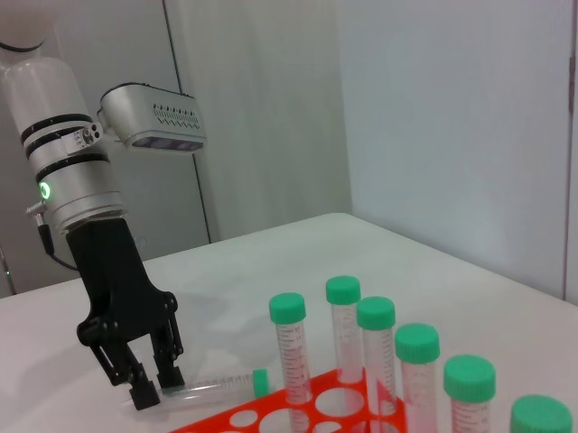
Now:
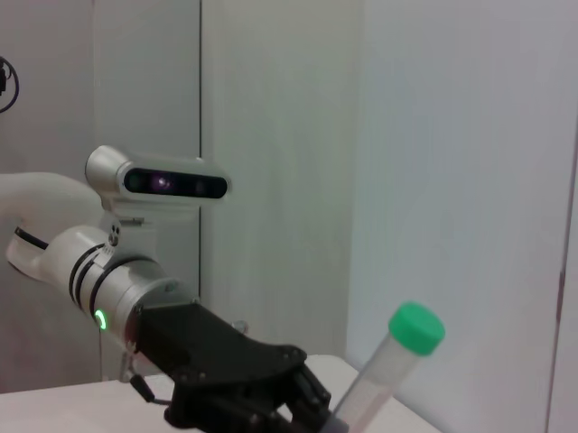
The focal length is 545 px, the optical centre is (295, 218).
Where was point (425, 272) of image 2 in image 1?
[419, 99]
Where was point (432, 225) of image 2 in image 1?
[420, 44]
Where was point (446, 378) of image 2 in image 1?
[452, 203]
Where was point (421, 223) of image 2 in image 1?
[409, 46]
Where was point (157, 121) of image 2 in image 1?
[117, 13]
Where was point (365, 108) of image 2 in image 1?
out of view
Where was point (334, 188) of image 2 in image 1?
[314, 44]
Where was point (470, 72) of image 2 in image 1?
out of view
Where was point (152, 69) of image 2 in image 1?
out of view
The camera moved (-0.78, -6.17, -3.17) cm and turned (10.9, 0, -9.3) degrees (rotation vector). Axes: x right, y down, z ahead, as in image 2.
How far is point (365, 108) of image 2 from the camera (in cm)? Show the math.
Same point in image 1: out of view, so can't triangulate
Estimated depth ≈ 85.8 cm
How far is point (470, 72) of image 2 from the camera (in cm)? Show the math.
Same point in image 1: out of view, so can't triangulate
Estimated depth ≈ 65.4 cm
